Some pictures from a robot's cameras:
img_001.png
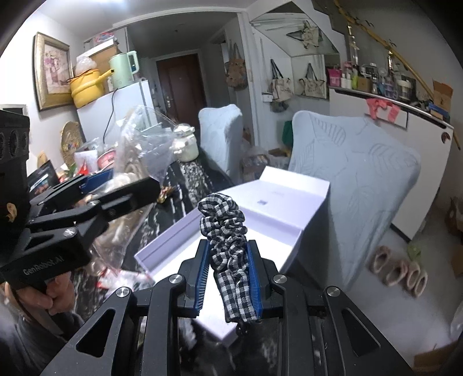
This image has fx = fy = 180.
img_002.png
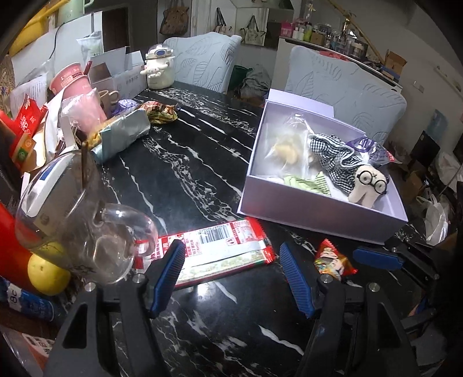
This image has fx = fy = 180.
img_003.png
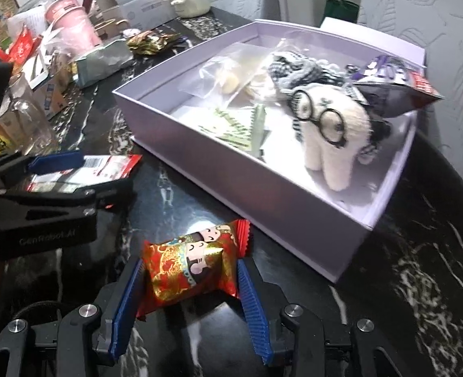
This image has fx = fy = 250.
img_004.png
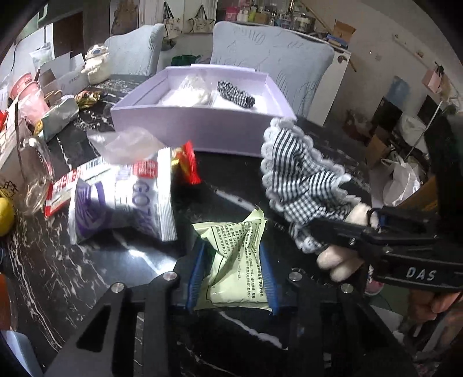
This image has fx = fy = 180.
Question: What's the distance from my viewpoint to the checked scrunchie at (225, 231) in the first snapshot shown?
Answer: About 11.4 centimeters

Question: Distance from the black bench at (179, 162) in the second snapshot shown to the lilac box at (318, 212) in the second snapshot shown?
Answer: About 20.1 centimeters

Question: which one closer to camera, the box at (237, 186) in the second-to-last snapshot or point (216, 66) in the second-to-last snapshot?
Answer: The box at (237, 186) in the second-to-last snapshot

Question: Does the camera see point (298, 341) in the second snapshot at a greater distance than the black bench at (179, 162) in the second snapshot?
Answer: No

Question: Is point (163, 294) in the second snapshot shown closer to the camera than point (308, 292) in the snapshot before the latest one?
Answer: Yes

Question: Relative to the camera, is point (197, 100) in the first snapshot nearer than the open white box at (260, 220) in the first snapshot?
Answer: No

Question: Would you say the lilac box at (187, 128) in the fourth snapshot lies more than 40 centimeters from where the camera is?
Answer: No

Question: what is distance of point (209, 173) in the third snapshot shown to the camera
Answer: About 16.3 centimeters

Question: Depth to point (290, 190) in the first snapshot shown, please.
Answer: About 47.5 centimeters

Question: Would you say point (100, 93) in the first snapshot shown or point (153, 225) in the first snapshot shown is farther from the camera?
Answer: Point (100, 93) in the first snapshot shown

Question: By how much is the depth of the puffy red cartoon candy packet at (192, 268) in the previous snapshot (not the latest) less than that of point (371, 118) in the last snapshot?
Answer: 165.4 centimeters

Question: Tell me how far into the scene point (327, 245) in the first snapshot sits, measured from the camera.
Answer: About 46.0 centimeters

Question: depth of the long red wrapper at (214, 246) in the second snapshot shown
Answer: About 16.8 centimeters

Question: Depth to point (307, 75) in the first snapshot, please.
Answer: About 177.9 centimeters

